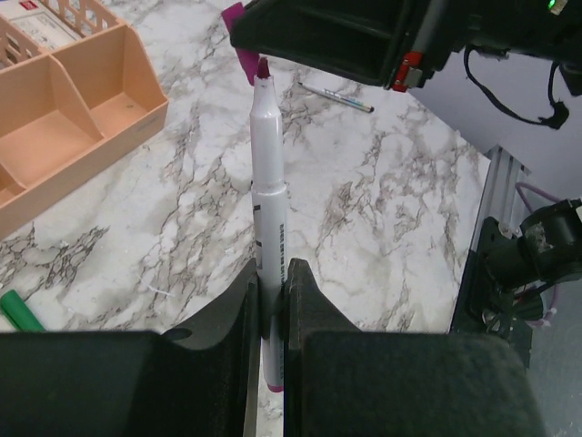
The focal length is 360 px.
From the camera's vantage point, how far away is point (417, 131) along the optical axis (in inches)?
24.51

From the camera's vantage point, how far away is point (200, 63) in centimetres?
47.6

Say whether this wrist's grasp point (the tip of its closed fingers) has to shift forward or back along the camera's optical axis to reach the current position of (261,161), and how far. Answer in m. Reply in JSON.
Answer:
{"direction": "back", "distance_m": 0.057}

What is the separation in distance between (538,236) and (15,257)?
550 millimetres

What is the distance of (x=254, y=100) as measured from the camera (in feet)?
0.282

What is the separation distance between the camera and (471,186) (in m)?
0.616

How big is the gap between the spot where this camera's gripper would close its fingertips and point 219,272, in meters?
0.217

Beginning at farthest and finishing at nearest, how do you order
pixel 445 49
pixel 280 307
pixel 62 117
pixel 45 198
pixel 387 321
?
pixel 387 321 → pixel 62 117 → pixel 45 198 → pixel 445 49 → pixel 280 307

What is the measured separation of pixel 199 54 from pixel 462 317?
0.497 m

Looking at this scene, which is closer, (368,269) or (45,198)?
(45,198)

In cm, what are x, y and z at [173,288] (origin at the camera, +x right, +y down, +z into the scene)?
(-11.2, 6.0, 32.8)

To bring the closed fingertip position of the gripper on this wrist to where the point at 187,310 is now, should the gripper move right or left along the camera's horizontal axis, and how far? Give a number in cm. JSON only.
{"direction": "left", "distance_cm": 9.0}

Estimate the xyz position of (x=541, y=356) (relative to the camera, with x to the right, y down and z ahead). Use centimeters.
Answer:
(34.4, 18.5, 49.0)

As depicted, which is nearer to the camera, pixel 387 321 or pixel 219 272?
pixel 219 272

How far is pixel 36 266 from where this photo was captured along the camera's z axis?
29.0 centimetres

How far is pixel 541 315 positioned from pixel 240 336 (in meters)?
0.607

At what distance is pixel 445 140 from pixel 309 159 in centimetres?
31.3

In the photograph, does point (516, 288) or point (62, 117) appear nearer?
point (62, 117)

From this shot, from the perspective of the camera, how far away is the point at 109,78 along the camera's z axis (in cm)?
36.4

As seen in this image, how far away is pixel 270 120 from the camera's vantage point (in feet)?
0.284

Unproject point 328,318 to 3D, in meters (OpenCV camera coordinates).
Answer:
(0.008, 0.022, 0.085)

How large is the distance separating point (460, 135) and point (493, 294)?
36.4 centimetres

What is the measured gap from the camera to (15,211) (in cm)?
27.8

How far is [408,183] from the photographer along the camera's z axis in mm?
545

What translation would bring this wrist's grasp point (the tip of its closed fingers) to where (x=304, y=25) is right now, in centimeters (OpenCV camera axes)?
(1.2, -11.6, 2.6)

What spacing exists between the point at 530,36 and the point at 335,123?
0.379m

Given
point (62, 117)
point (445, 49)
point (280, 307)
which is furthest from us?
point (62, 117)
